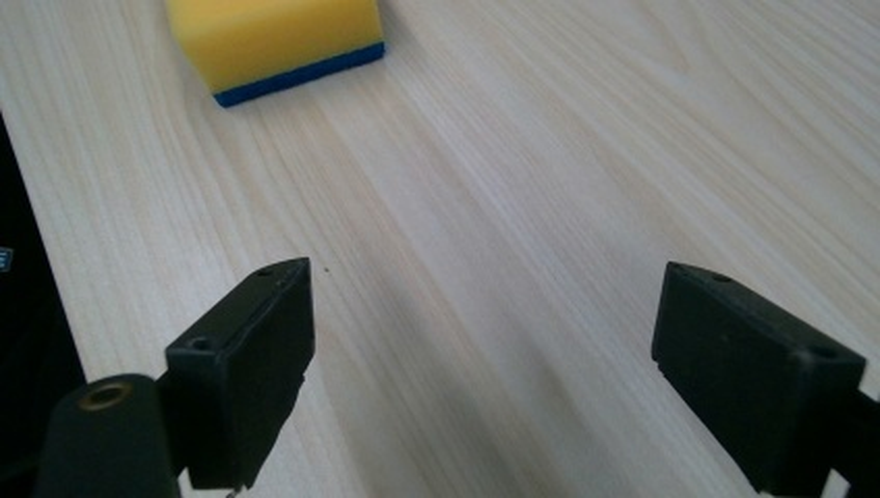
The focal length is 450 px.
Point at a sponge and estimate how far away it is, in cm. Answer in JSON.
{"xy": [260, 46], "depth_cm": 15.6}
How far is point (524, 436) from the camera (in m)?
0.129
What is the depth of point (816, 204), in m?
0.154
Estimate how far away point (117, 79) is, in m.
0.181
